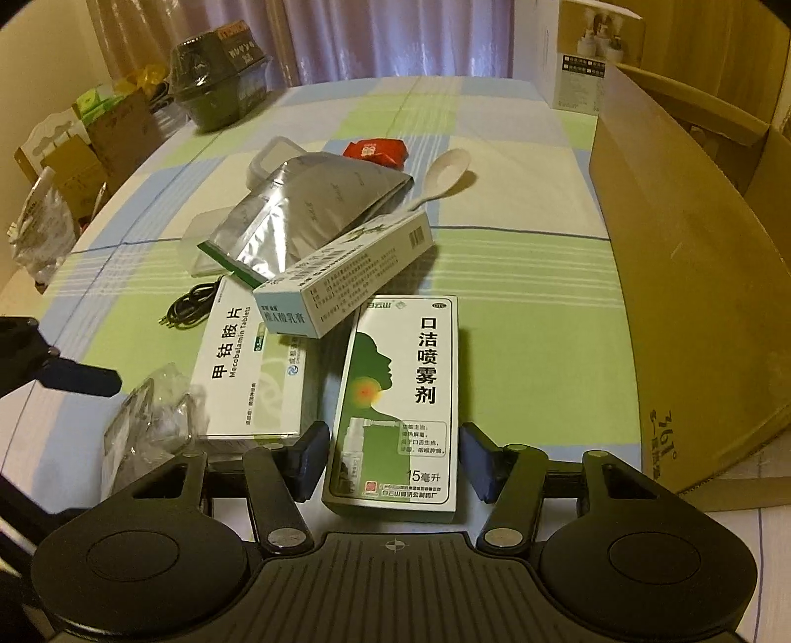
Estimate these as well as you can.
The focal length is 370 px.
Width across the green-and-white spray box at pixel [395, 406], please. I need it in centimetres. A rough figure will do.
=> That'd be about 5 cm.
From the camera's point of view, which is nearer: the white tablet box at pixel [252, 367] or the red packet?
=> The white tablet box is nearer the lens.
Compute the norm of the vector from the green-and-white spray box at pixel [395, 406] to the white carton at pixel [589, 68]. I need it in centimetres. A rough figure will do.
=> That's roughly 53 cm.
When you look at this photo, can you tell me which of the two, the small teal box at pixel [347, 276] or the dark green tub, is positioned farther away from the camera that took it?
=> The dark green tub is further away.
